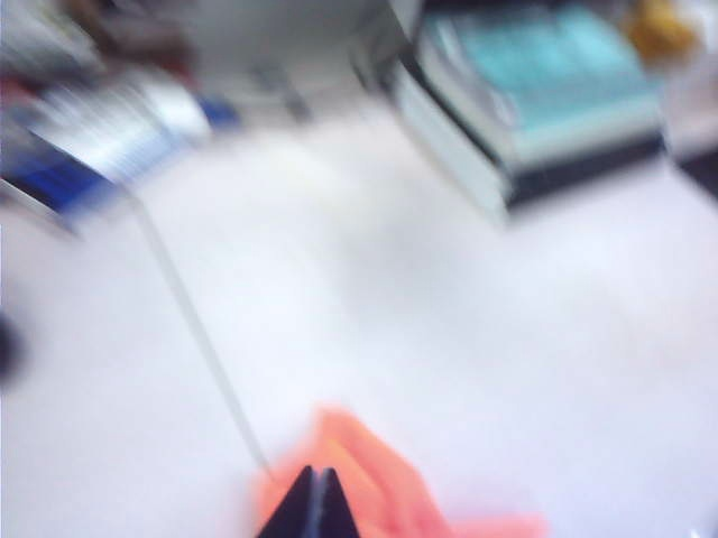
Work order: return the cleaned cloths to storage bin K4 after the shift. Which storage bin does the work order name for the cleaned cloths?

The work order names storage bin K4.

So which is further, the rag near (370, 483) or the point near (539, 101)? Use a full sentence.

Between the rag near (370, 483) and the point near (539, 101), the more distant from the lens is the point near (539, 101).

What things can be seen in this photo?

A white surface, a crumpled orange cloth, a thin grey line like a cord, a teal-topped stack and some blurry blue and white items are in view.

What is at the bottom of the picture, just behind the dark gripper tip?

It is a crumpled piece of bright orange cloth.

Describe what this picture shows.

It is a blurry view of a white tabletop with a dark gripper tip over some bright fabric and assorted clutter along the far side.

Distance from camera: which is greater, point (227, 168) or point (517, 480)? Use a full sentence.

Comparing point (517, 480) and point (227, 168), the more distant object is point (227, 168).

From this vantage point, how far off is point (106, 433) (cm)? Tell me briefly.

Point (106, 433) sits 34.9 centimeters from the camera.

Distance of point (186, 202) from camera < 86 centimeters? Write 1 for yes and 0 for no.

1

